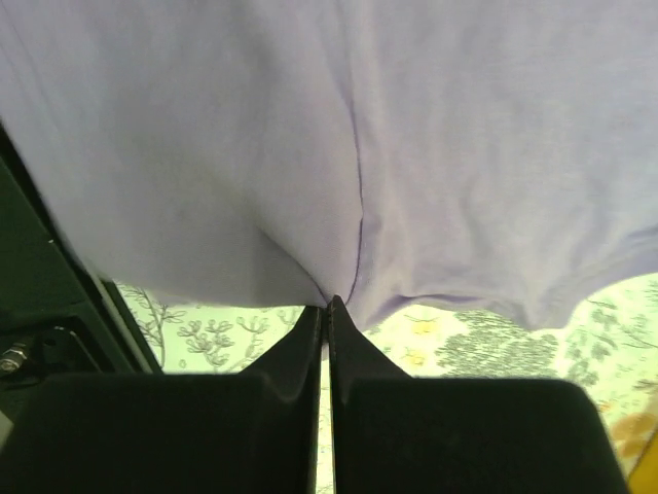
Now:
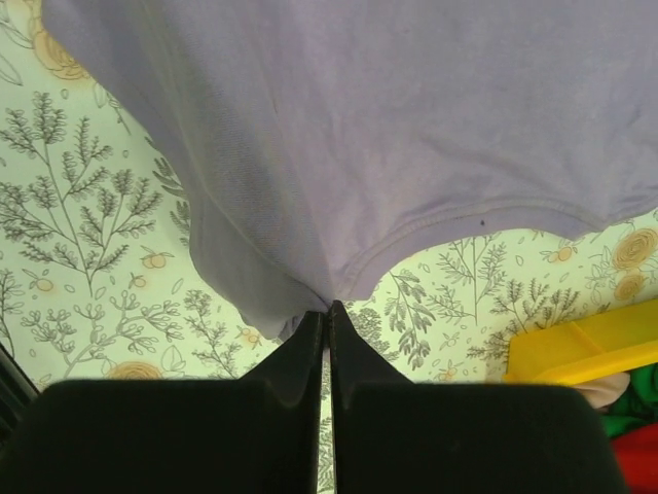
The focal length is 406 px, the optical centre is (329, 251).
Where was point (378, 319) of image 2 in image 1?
[556, 346]
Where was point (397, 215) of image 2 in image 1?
[625, 236]
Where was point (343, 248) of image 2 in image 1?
[552, 269]
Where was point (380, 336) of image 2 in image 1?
[551, 363]
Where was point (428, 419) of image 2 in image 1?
on the gripper
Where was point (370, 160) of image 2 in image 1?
[622, 170]
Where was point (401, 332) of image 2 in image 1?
[574, 361]
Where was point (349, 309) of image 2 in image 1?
[529, 334]
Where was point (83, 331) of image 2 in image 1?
[241, 345]
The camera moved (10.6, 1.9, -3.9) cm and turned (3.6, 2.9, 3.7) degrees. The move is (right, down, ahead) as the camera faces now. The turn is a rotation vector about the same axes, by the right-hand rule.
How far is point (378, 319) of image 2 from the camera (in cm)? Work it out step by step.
Same point in image 1: (556, 346)
Lens distortion: small
Corrected for the turn = (556, 346) rotated by (-3.6, -2.9, -3.7) degrees = (539, 356)
Disparity in x = 539 − 378 = 161 px
Pixels from centre = 539 − 329 = 210 px
Depth = (focal length × move right − pixels from centre × move ahead) ÷ disparity = (406 × 10.6 − 210 × (-3.9)) ÷ 161 = (4303.6 − (-819)) ÷ 161 = 5122.6 ÷ 161 = 31.8 cm
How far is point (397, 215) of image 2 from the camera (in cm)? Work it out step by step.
Same point in image 1: (625, 236)
Lens distortion: small
Corrected for the turn = (625, 236) rotated by (-3.6, -2.9, -3.7) degrees = (593, 244)
Disparity in x = 593 − 397 = 196 px
Pixels from centre = 593 − 329 = 264 px
Depth = (focal length × move right − pixels from centre × move ahead) ÷ disparity = (406 × 10.6 − 264 × (-3.9)) ÷ 196 = (4303.6 − (-1029.6)) ÷ 196 = 5333.2 ÷ 196 = 27.2 cm
